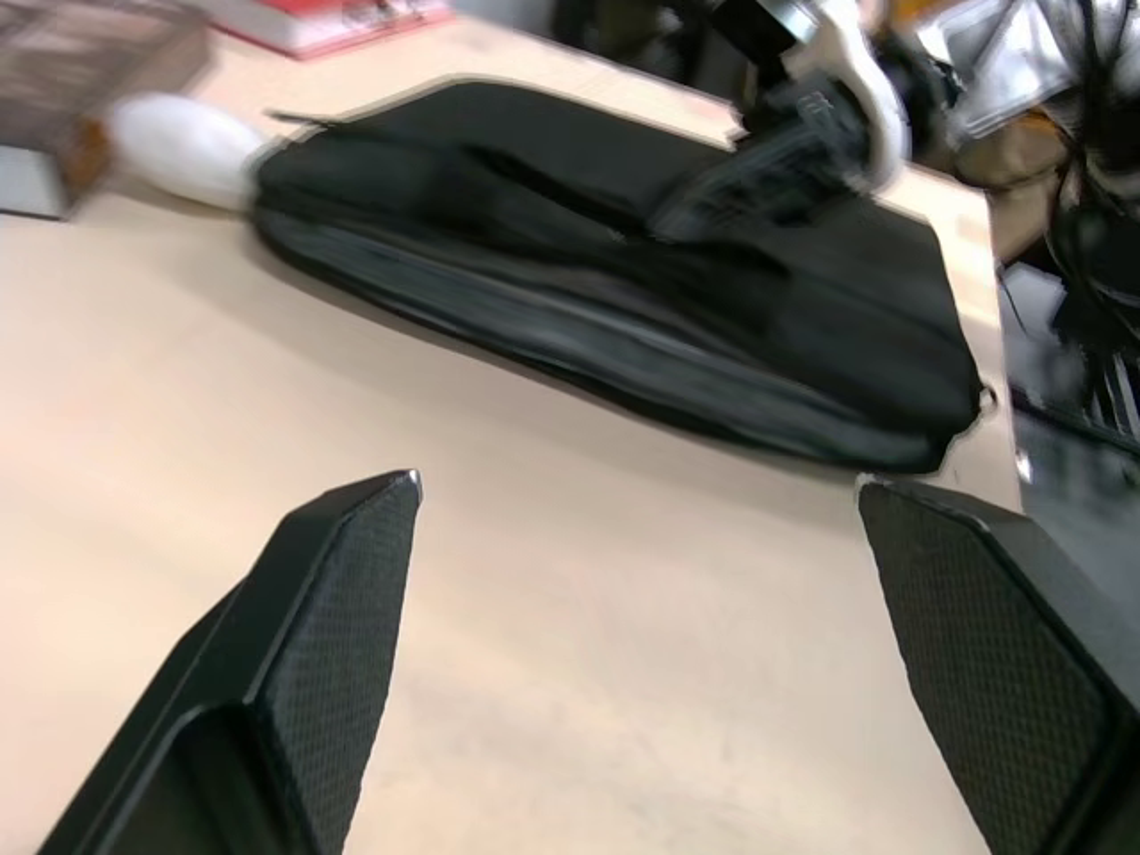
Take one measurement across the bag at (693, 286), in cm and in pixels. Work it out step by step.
Real size ≈ 35.7 cm
Opposite edges: (284, 145), (980, 385)
Size in pixels = √((980 - 284)² + (385 - 145)²) = 736 px
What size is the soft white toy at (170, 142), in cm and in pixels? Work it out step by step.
Real size ≈ 6.8 cm
Opposite edges: (107, 121), (248, 168)
Size in pixels = √((248 - 107)² + (168 - 121)²) = 149 px
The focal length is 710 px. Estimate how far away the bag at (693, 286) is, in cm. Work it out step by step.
Depth = focal length · real size / size in pixels = 710 · 35.7 / 736 = 34.4 cm
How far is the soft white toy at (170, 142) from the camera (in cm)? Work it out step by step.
Depth = focal length · real size / size in pixels = 710 · 6.8 / 149 = 32.4 cm
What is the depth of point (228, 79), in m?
0.49
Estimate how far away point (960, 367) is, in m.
0.33
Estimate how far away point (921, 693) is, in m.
0.08
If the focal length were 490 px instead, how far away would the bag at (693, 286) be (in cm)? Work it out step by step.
Depth = focal length · real size / size in pixels = 490 · 35.7 / 736 = 23.8 cm
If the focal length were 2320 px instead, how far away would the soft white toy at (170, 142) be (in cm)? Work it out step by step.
Depth = focal length · real size / size in pixels = 2320 · 6.8 / 149 = 105.9 cm
